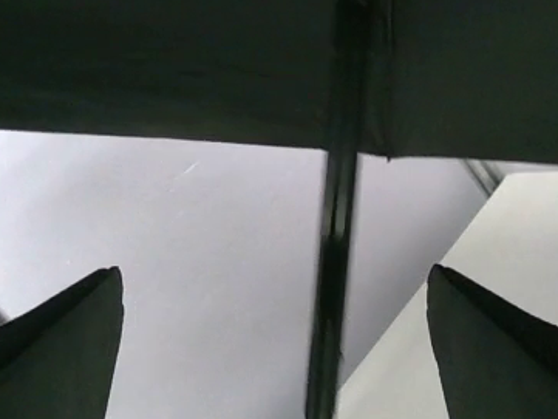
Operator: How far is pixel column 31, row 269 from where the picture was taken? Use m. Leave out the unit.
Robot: 0.658
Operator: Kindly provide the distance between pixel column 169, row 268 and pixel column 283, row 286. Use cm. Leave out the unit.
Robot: 15.5
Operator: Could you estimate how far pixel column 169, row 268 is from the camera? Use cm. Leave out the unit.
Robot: 72.4
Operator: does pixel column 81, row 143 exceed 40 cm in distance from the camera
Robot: yep
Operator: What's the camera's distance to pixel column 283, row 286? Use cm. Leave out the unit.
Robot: 78.8
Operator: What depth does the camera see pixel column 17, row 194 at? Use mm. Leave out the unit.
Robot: 648
